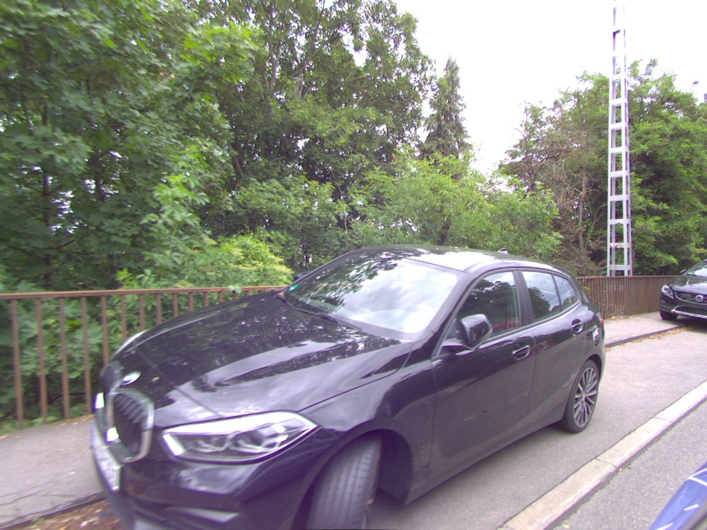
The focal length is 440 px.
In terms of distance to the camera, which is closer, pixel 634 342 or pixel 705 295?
pixel 634 342

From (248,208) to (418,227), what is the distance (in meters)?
5.20

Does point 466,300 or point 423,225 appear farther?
point 423,225

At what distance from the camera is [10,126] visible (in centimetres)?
402

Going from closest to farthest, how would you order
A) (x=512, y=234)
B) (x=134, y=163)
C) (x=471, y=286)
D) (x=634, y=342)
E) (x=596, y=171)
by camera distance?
(x=471, y=286)
(x=134, y=163)
(x=634, y=342)
(x=512, y=234)
(x=596, y=171)

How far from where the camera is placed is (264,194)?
1127cm

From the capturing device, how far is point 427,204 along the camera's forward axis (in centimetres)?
984

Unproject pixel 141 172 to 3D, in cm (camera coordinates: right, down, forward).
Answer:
(-262, -110, 537)

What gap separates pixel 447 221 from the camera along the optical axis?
1105cm

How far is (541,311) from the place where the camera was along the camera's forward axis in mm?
3843

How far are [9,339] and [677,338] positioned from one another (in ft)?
32.5

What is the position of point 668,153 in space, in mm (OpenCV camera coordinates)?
(11360, -3869, 15836)

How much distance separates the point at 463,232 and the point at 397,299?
19.9ft

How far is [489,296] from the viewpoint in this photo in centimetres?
335

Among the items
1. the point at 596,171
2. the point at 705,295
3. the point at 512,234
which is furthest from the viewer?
the point at 596,171

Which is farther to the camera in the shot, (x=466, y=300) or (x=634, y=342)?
(x=634, y=342)

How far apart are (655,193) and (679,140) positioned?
1954 millimetres

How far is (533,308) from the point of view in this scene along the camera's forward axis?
12.8 feet

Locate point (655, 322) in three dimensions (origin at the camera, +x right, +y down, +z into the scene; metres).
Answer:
(6.48, 1.18, 9.48)

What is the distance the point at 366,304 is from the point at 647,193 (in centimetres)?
1767

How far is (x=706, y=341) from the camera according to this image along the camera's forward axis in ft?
26.1

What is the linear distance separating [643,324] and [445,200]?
4745 millimetres

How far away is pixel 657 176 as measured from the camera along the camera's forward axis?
19181mm
